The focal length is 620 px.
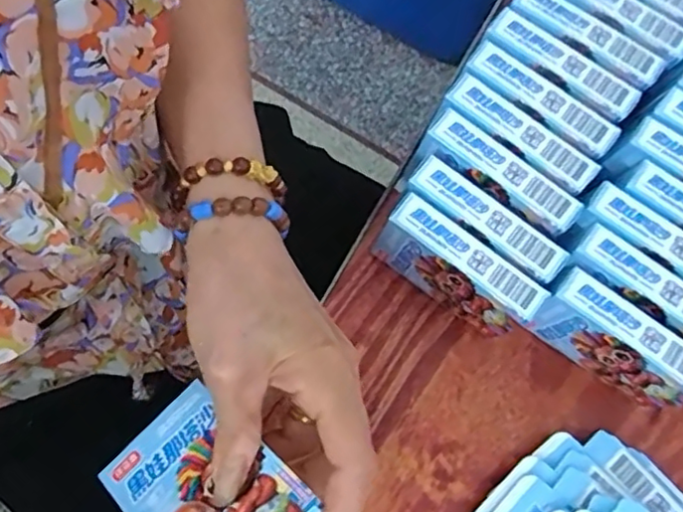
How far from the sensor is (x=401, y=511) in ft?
1.210

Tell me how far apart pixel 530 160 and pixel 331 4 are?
3.045 ft

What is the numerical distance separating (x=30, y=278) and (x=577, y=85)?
1.029ft

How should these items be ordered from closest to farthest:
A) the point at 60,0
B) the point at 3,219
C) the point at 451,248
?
the point at 60,0, the point at 3,219, the point at 451,248

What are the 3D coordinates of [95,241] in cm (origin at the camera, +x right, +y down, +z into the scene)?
(-11.6, -0.7, 28.2)

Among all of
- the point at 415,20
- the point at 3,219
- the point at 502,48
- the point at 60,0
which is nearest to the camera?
the point at 60,0

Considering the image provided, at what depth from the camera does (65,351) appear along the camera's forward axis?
369mm

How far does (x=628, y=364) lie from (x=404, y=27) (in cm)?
93.8

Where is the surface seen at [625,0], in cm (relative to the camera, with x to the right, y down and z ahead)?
(16.6, -15.0, 39.3)

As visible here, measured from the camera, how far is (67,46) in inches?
8.25

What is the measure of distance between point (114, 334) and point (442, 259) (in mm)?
206

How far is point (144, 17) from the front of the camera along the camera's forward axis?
0.778ft

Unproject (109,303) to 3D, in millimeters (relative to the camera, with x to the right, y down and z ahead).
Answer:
(-142, 29, 368)

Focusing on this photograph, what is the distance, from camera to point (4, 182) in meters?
0.220

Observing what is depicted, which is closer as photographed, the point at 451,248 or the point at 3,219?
the point at 3,219

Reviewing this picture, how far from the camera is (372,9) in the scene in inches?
45.52

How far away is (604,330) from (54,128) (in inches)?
11.23

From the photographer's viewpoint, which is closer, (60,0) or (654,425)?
(60,0)

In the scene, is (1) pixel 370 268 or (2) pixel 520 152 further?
(1) pixel 370 268

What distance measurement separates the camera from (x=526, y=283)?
342 millimetres

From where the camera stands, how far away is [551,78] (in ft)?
1.231

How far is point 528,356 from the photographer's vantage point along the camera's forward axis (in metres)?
0.397

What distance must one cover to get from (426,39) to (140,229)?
0.994 meters
